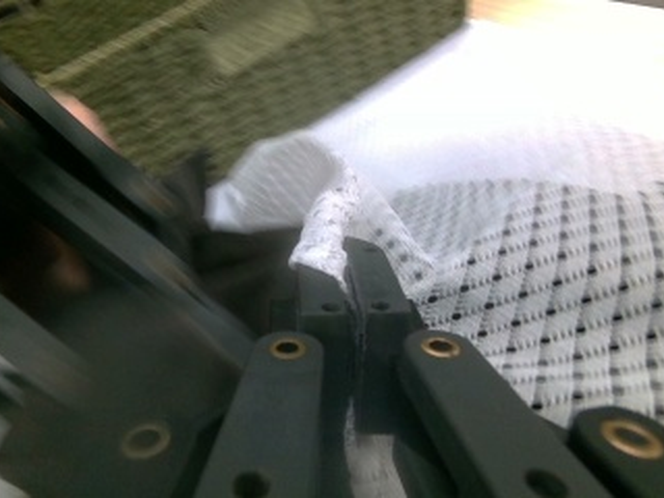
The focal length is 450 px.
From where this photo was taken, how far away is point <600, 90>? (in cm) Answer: It's roughly 31.0 centimeters from the lens.
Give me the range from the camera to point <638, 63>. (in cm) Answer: The camera is 31.9 centimeters from point <638, 63>.
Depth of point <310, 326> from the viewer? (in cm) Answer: I'd estimate 8.2 centimeters.
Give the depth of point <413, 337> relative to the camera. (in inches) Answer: Its depth is about 3.0 inches.
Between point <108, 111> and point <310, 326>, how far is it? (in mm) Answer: 256 millimeters
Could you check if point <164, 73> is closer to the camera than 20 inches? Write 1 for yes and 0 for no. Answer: 1
